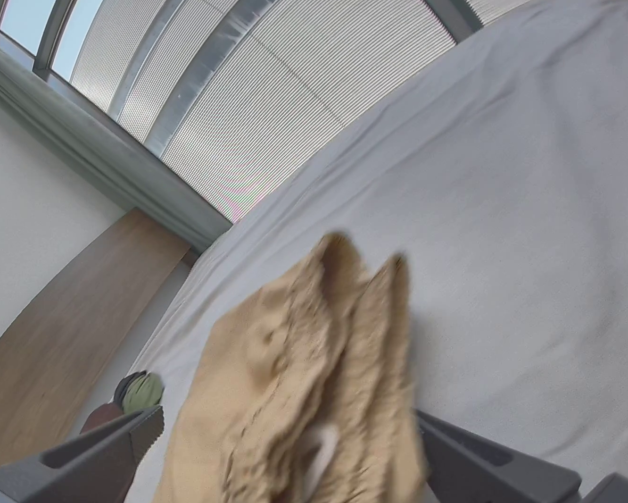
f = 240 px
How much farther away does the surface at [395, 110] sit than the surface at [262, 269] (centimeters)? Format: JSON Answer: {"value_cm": 14.7}
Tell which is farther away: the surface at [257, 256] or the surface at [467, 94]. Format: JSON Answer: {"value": "surface at [257, 256]"}
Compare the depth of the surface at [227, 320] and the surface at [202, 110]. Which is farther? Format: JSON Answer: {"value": "surface at [202, 110]"}
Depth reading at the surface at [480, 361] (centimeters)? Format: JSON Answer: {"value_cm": 9.5}
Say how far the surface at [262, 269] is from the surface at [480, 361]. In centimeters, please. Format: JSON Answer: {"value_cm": 33.5}
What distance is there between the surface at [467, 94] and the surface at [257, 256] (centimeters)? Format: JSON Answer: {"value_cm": 44.5}
